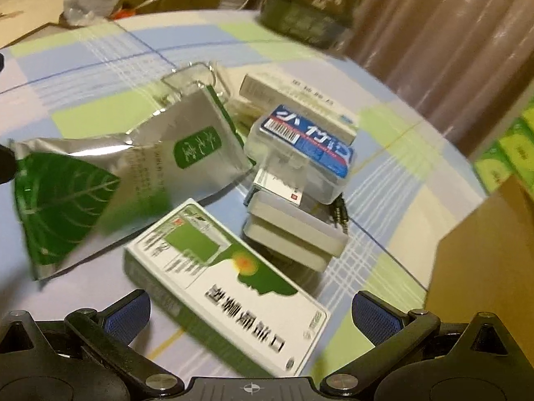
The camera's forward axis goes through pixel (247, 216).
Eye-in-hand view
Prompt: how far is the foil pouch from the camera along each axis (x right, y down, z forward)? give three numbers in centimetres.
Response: (-9.2, -1.3, 15.5)

